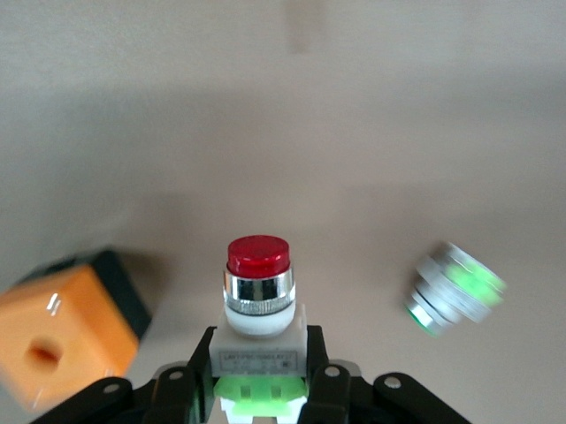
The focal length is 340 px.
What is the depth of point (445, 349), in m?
0.30
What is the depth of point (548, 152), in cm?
22.9
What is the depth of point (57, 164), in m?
0.24
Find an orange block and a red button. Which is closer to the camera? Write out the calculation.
Orange block: at (67, 337), depth ≈ 21.6 cm
Red button: at (256, 256), depth ≈ 12.7 cm
Depths: 12.7 < 21.6
Answer: red button
